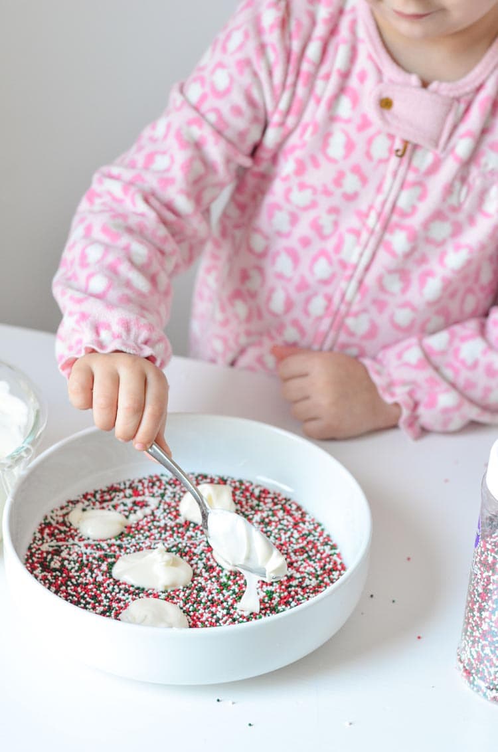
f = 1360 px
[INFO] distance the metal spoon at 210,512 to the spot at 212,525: 0.010 m.
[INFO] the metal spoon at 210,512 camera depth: 0.789 m.
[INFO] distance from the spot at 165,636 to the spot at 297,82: 0.428 m.
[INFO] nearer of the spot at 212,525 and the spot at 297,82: The spot at 212,525.
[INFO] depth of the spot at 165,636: 0.676 m.
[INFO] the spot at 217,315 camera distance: 1.080 m.
